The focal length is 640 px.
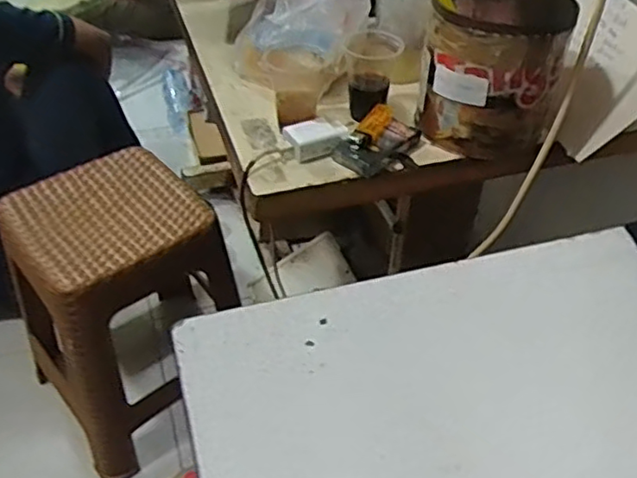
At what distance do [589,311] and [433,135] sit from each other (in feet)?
0.918

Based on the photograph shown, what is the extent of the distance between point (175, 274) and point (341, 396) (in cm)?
61.2

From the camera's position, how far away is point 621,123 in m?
0.707

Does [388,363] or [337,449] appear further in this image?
[388,363]

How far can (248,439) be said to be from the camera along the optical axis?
44.5cm

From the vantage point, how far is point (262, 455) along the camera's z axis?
43.8cm

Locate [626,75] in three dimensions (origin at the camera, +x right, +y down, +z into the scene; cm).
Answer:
(35.8, -19.0, 73.7)

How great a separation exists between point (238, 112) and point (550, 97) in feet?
1.221

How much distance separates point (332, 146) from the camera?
716 millimetres

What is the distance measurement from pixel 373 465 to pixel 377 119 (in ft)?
1.348

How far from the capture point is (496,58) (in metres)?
0.633

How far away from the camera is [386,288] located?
1.806 ft

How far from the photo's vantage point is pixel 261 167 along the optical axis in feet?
2.293

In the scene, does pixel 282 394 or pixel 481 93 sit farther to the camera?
pixel 481 93

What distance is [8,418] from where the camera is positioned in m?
1.302

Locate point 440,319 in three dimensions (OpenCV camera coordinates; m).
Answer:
(0.102, 0.067, 0.530)

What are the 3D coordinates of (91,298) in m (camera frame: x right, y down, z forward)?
(-0.328, 0.086, 0.931)

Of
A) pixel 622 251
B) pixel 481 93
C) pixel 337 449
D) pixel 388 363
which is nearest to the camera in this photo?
pixel 337 449

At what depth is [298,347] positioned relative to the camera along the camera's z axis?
0.496 m

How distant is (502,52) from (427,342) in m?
0.306

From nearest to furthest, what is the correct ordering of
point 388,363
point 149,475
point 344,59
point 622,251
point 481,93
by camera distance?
point 388,363 < point 622,251 < point 481,93 < point 344,59 < point 149,475

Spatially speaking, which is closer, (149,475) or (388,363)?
(388,363)

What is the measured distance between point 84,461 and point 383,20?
95.7 centimetres
